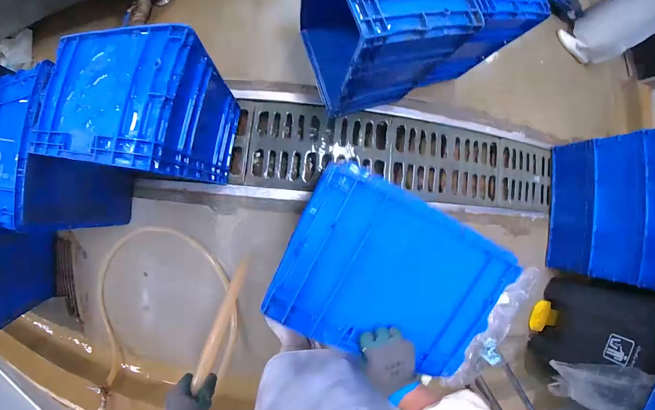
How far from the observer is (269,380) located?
63.0cm

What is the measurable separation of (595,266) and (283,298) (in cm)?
114.3

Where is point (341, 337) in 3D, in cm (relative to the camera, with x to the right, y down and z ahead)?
(1.9, 21.7, 45.8)

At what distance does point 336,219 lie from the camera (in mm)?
426

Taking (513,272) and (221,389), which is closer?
(513,272)

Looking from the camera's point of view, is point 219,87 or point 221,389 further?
point 221,389

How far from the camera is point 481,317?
45.6 cm

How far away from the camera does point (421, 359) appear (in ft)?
1.541

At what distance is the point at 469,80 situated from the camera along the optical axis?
41.01 inches

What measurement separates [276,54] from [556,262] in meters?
1.452

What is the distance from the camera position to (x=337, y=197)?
0.426 metres

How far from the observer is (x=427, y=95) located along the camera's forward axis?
1037 mm

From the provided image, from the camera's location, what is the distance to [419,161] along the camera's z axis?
1.060m

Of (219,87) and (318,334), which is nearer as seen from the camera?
(318,334)

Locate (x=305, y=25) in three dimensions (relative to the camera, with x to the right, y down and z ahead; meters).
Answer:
(-0.098, -0.651, 0.948)

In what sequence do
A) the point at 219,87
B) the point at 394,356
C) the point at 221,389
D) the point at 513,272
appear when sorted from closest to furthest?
1. the point at 394,356
2. the point at 513,272
3. the point at 219,87
4. the point at 221,389

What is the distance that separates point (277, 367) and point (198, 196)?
0.615 metres

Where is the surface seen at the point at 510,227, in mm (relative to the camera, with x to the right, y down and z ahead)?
(759, 96, 1081)

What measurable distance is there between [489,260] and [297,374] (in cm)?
48.2

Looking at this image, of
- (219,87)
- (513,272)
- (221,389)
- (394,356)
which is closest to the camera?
(394,356)

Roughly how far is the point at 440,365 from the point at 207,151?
2.372ft

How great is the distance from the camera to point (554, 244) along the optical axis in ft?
3.430

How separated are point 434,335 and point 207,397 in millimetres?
402
